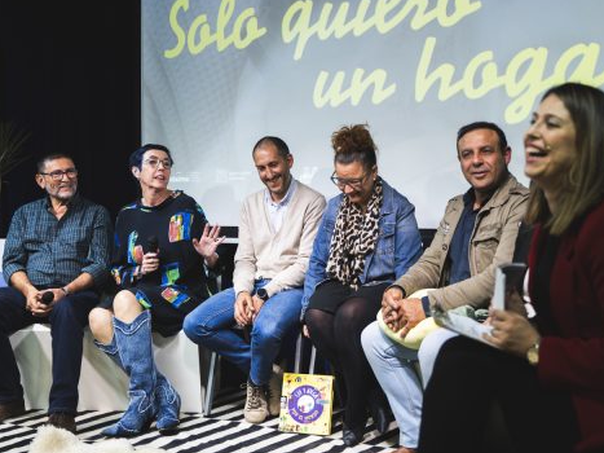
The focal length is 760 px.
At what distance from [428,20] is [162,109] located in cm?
182

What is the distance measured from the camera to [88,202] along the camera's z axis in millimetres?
3788

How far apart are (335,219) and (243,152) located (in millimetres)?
1448

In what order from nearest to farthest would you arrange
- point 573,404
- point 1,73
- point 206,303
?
1. point 573,404
2. point 206,303
3. point 1,73

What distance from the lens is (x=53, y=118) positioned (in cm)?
484

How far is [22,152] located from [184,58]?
1.15 m

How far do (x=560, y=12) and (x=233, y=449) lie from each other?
2.50 meters

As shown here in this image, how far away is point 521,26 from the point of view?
3.72 meters

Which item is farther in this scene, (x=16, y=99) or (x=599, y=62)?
(x=16, y=99)

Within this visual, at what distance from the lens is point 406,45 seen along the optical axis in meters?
4.01

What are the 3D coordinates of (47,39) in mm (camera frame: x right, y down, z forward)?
(-1615, -1185, 4804)

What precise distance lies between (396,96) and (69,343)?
6.78ft

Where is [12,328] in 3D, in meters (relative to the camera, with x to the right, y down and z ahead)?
(-1.34, 0.47, 3.51)

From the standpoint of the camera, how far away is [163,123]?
4847mm

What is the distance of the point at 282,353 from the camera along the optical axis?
351cm

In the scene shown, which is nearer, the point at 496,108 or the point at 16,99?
the point at 496,108

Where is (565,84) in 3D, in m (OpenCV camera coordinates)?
(0.55, -0.29, 1.59)

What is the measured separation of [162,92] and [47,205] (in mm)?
1360

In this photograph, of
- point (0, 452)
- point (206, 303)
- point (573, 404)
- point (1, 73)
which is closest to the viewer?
point (573, 404)

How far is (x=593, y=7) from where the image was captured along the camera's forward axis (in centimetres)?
355

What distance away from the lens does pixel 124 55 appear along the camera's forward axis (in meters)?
5.15

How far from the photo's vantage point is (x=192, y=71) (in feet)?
15.5

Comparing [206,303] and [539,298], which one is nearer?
[539,298]
